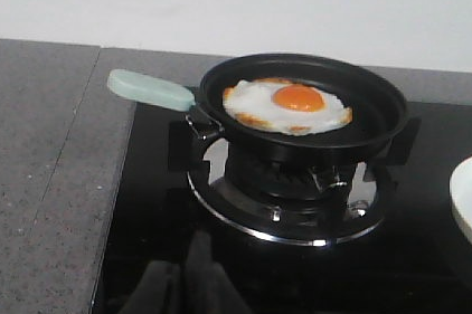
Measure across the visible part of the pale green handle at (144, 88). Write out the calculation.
Real size ≈ 6.4 cm
Edge pixels: (107, 79), (194, 101)
Size in the image = √((194 − 107)² + (101 − 79)²) = 90 px
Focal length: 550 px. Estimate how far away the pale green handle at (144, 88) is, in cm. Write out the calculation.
Distance from the camera = focal length × real size ÷ size in the image = 550 × 6.4 ÷ 90 = 39.1 cm
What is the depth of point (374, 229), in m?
0.44
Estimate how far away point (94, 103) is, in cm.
58.1
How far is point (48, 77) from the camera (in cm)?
62.0
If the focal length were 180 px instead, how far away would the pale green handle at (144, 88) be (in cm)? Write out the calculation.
Distance from the camera = focal length × real size ÷ size in the image = 180 × 6.4 ÷ 90 = 12.8 cm
